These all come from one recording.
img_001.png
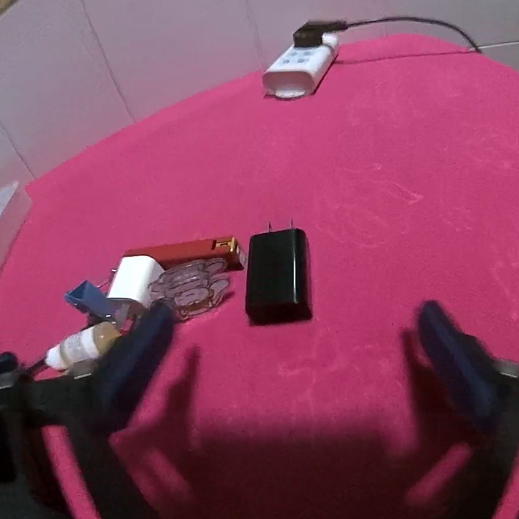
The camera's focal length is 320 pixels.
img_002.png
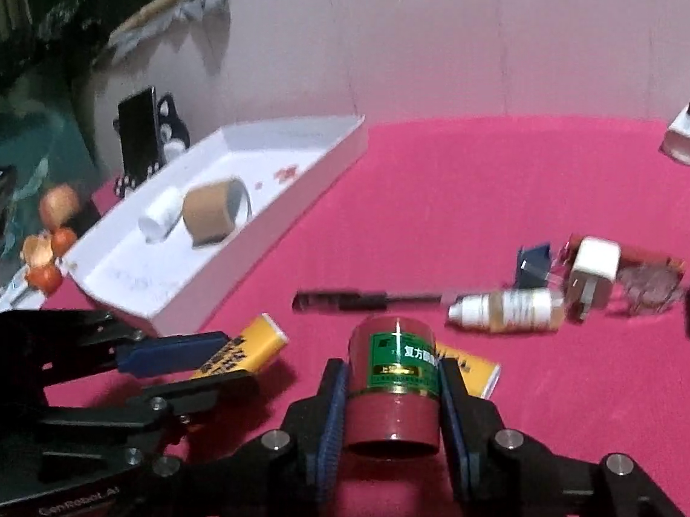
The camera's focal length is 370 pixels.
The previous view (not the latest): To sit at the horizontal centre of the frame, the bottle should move right.
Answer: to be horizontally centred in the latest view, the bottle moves left.
